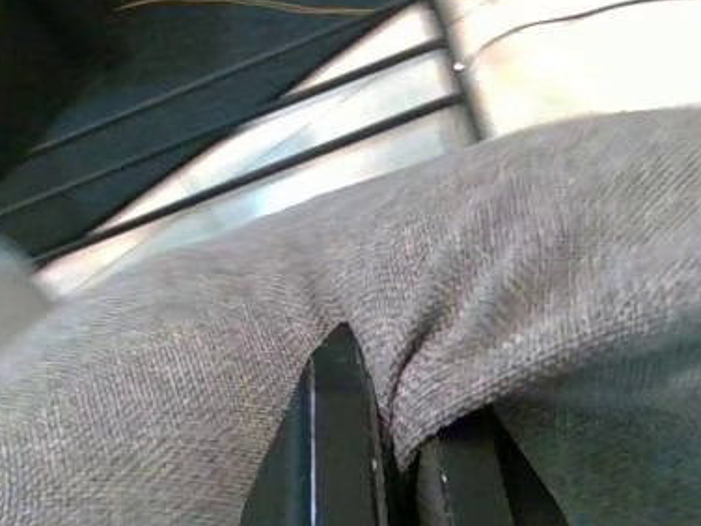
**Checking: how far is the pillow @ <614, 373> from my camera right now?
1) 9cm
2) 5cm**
1) 9cm

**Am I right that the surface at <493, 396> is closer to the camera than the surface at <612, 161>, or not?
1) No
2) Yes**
2) Yes

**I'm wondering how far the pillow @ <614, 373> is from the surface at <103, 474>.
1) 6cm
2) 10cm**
1) 6cm

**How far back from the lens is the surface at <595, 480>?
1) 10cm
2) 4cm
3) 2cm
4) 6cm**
1) 10cm

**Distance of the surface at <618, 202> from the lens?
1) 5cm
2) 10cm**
2) 10cm

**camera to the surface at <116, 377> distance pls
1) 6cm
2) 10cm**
2) 10cm

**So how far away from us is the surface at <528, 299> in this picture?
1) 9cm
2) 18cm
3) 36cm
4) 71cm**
1) 9cm

